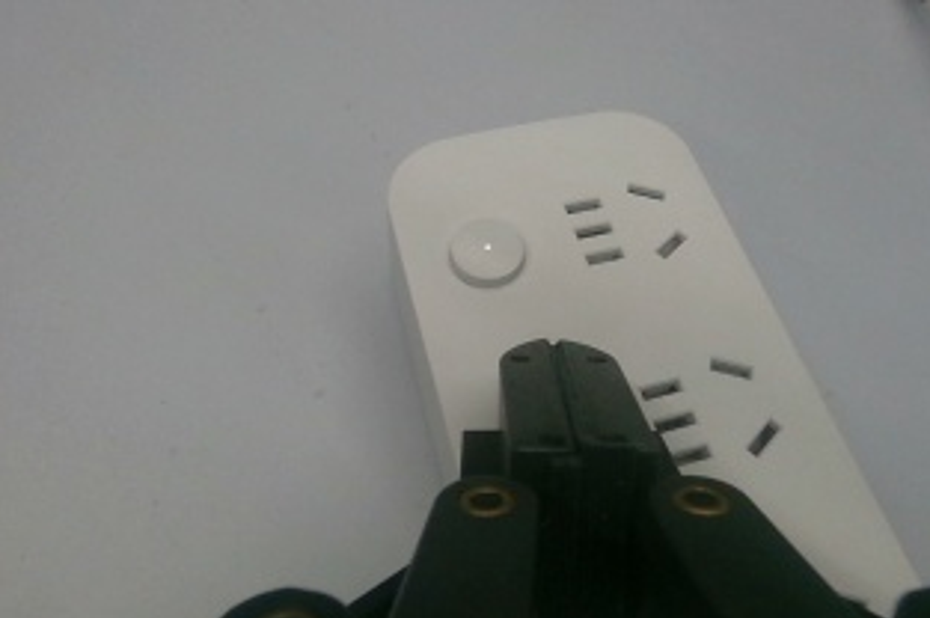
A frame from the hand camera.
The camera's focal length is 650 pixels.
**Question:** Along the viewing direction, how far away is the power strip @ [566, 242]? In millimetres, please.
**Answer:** 138 mm.

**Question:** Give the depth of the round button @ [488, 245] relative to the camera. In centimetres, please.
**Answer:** 13.3 cm.

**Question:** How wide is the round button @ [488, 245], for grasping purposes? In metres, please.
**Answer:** 0.015 m.

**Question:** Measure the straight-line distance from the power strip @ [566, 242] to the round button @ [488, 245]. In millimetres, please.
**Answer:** 17 mm.

